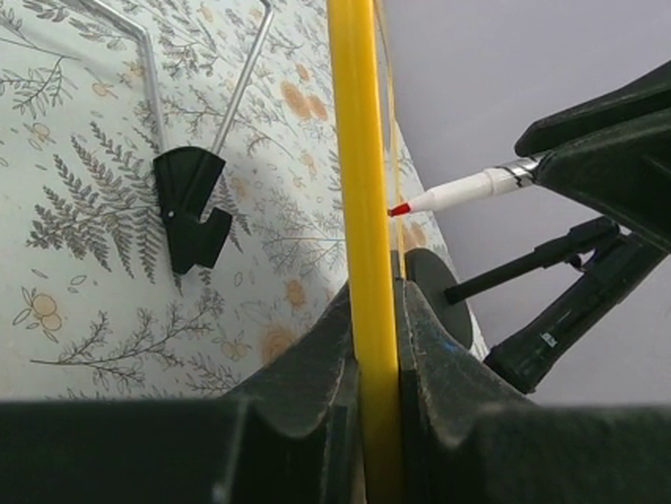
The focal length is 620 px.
Prompt: is the spot at 586,216 more distant from the lens than the spot at 588,177
(yes/no)
Response: Yes

Prompt: Is the distance from the camera to the spot at 438,369 smaller than the distance from the camera to the spot at 618,295? (yes/no)
Response: Yes

Prompt: How far away does the spot at 293,257 sit from the point where this was shot? [mm] Digits only.
Response: 439

